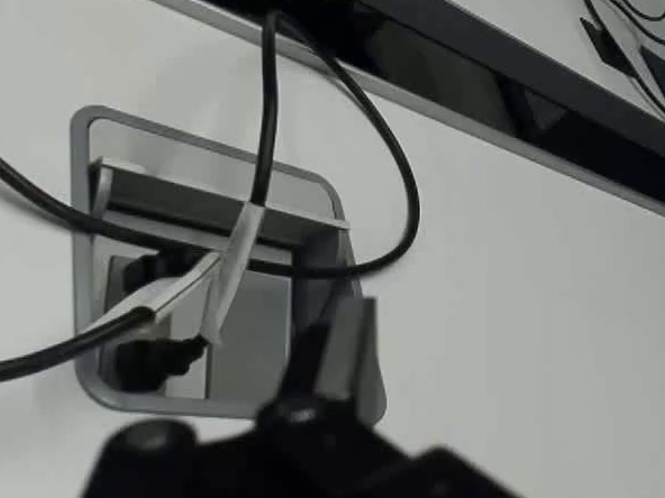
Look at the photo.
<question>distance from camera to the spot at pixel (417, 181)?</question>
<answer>562 mm.</answer>
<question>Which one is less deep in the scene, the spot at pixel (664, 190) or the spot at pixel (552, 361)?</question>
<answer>The spot at pixel (552, 361).</answer>
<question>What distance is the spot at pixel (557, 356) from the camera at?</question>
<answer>551 mm.</answer>
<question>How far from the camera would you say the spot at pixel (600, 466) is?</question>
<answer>508 mm.</answer>
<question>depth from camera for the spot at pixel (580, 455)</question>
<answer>502 mm.</answer>
